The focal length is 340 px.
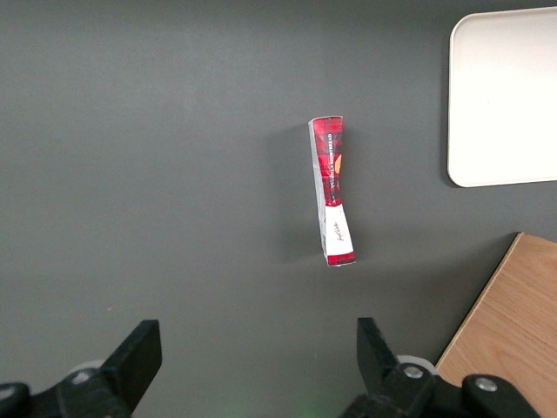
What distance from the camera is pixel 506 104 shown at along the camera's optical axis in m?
0.541

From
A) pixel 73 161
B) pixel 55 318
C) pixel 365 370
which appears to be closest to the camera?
pixel 365 370

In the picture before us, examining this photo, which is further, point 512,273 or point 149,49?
point 512,273

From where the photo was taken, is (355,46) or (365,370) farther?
(355,46)

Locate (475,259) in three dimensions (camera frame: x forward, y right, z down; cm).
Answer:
(59.8, 34.6, 8.3)

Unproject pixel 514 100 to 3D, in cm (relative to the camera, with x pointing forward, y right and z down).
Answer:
(54.0, 37.6, -18.2)

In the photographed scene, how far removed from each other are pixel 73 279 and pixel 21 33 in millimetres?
404

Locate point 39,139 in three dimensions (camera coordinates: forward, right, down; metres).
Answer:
(0.552, -0.397, -0.121)

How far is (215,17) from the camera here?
0.516 metres

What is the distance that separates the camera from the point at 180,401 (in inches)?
25.86

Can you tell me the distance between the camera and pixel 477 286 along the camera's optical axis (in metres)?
0.608

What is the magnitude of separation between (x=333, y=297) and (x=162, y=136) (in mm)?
407

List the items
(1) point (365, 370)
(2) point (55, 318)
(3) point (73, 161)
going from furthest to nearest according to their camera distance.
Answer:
(2) point (55, 318) → (3) point (73, 161) → (1) point (365, 370)

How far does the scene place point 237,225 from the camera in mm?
583

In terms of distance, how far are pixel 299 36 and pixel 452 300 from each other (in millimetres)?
528

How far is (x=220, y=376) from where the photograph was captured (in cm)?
64.5

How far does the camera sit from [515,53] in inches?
20.68

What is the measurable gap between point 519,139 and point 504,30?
0.559 feet

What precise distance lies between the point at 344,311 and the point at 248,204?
263 millimetres

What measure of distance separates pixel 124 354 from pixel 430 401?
0.099m

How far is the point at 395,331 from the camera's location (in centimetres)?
62.6

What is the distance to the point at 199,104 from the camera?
542mm

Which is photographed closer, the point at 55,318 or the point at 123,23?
the point at 123,23
